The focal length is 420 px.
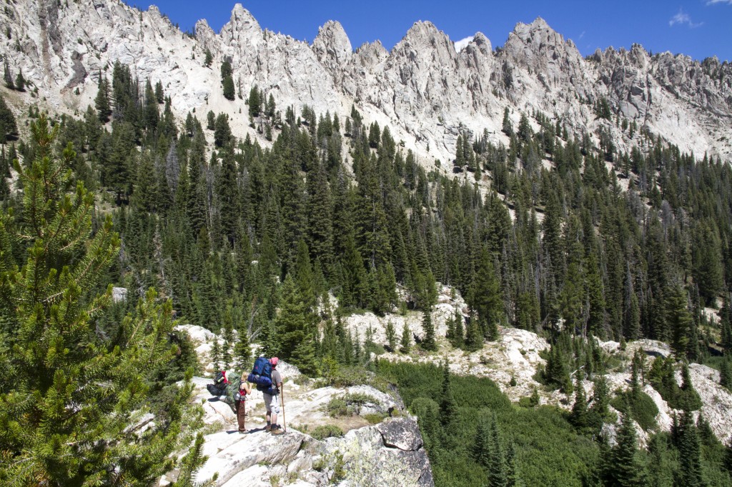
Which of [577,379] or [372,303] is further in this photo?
[372,303]

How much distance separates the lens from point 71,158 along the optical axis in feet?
21.5

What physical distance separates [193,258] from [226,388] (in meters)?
48.2

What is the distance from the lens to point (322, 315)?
48.9m

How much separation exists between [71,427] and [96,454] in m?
0.47

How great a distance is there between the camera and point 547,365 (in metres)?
39.7

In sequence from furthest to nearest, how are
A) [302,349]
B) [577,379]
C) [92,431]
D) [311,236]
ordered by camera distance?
1. [311,236]
2. [577,379]
3. [302,349]
4. [92,431]

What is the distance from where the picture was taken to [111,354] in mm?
5664

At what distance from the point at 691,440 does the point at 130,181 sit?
274 feet

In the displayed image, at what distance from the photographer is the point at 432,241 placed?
74.1 m

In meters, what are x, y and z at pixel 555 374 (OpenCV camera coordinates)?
(17.59, 12.16, 38.81)

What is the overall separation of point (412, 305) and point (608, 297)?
147 feet

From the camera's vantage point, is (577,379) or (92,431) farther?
(577,379)

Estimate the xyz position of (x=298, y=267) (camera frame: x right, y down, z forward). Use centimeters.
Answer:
(-865, 307, 5362)

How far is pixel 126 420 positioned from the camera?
570cm

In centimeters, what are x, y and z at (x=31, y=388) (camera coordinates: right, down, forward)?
(-421, 183, 527)

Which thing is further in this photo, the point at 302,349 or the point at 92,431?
the point at 302,349

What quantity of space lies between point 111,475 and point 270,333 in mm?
24504

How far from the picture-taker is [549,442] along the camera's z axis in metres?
28.7

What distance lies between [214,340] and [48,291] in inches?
714

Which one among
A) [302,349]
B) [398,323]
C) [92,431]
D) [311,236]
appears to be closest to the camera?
[92,431]

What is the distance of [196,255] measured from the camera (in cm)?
5766

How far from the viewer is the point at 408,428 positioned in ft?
43.2
